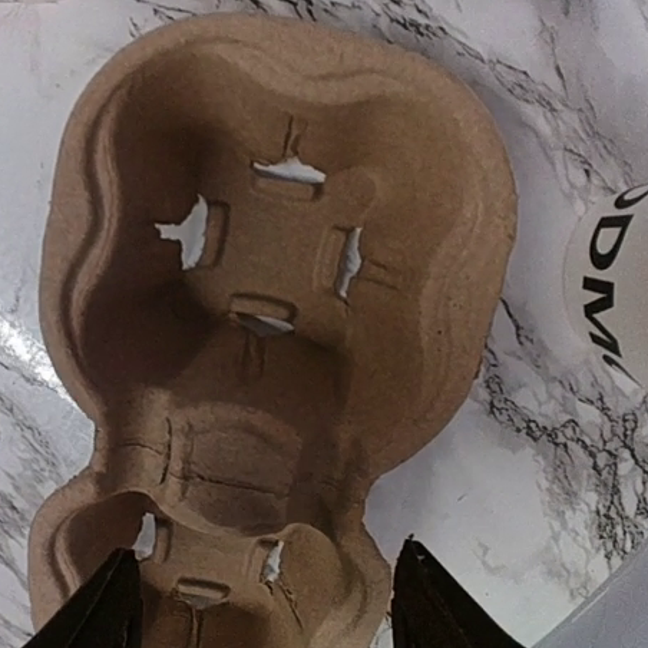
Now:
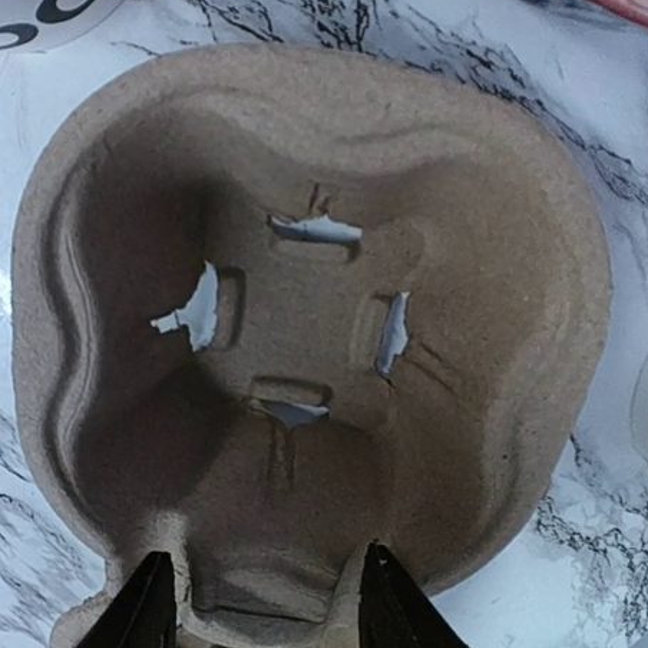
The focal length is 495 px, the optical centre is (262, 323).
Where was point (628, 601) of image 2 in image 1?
[601, 512]
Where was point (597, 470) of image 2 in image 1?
[540, 351]
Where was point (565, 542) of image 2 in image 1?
[522, 430]
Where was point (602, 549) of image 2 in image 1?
[562, 443]
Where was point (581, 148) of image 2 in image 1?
[480, 61]
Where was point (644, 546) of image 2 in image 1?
[606, 445]
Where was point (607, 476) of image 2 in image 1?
[552, 359]
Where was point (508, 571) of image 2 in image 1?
[469, 460]
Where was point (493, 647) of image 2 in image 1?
[467, 559]
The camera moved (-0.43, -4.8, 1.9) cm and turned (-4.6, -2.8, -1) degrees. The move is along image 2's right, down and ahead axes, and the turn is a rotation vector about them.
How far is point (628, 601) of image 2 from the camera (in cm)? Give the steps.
Match in image 1: (601, 512)
Lens distortion: too large to triangulate
Estimated depth ≈ 14.7 cm
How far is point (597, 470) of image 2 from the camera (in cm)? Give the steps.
Match in image 1: (540, 351)
Lens distortion: too large to triangulate
Estimated depth ≈ 12.9 cm
